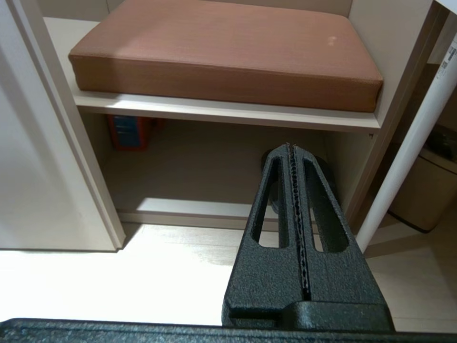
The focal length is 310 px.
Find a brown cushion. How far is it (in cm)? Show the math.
Location: (196, 49)
Endpoints: (81, 40), (373, 62)
Apparent size = sqrt((373 - 81)^2 + (62 - 40)^2) = 293 px
Actual size: about 65.7 cm
Distance from the camera = focal length * actual size / apparent size = 310 * 65.7 / 293 = 69.5 cm
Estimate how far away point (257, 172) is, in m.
1.05
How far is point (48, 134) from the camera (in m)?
0.60
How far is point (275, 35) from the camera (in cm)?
77.6
